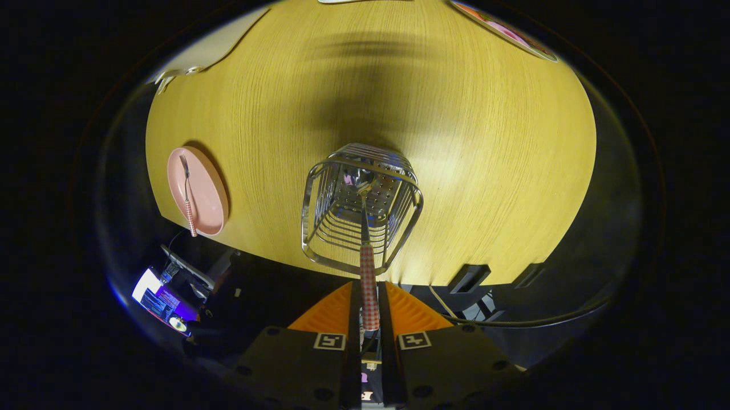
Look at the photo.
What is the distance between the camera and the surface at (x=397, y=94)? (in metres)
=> 0.152
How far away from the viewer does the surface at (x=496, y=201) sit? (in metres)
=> 0.204
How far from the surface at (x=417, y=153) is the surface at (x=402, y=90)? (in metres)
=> 0.081
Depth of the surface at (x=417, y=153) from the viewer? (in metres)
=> 0.187
